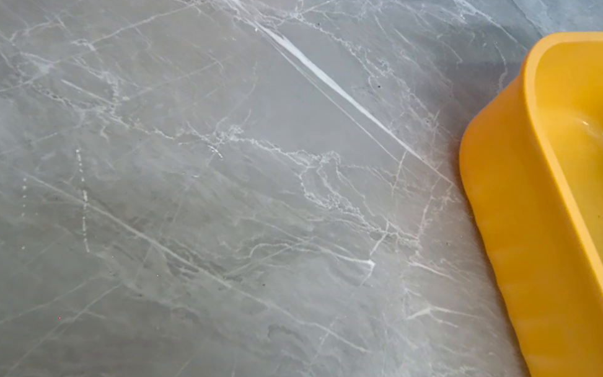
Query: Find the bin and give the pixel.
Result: (572, 207)
